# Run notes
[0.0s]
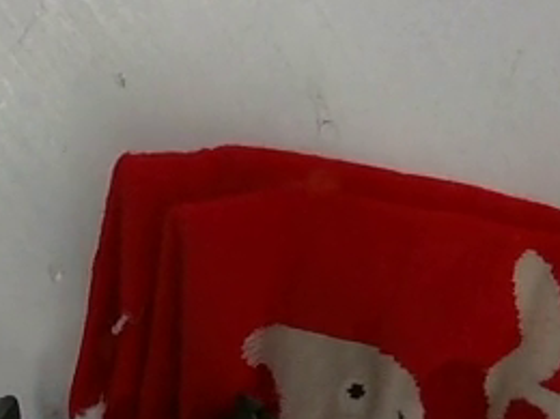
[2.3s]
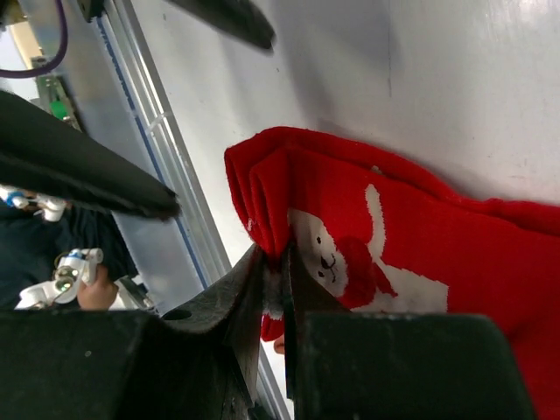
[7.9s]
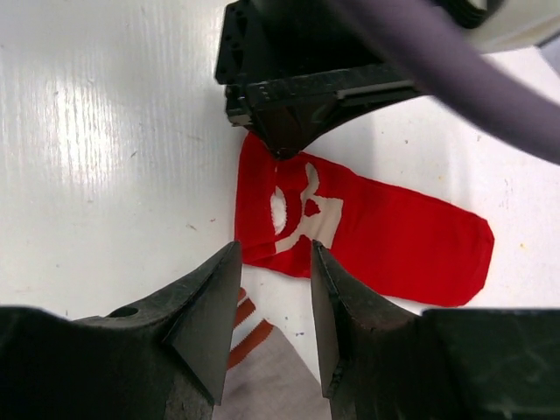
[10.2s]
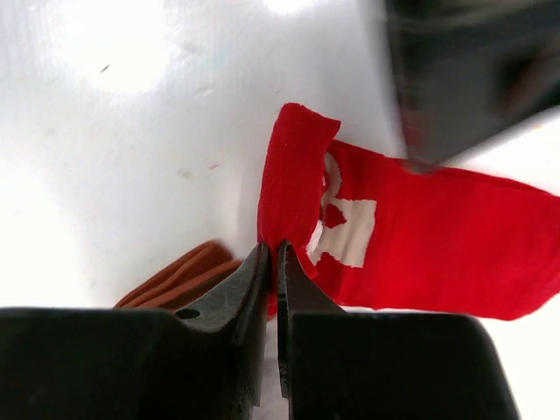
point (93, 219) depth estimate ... 16.7 centimeters.
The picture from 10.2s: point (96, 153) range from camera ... 16.1 centimeters.
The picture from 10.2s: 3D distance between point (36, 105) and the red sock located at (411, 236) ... 19.8 centimeters.
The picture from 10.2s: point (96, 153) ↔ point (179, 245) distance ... 6.0 centimeters.
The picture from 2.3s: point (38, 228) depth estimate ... 102.1 centimeters.
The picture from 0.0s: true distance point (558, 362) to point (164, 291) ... 6.9 centimeters.
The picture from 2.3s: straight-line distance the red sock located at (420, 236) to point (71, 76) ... 57.9 centimeters.
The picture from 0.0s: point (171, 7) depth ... 14.3 centimeters.
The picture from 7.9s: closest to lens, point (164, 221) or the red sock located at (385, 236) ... Point (164, 221).
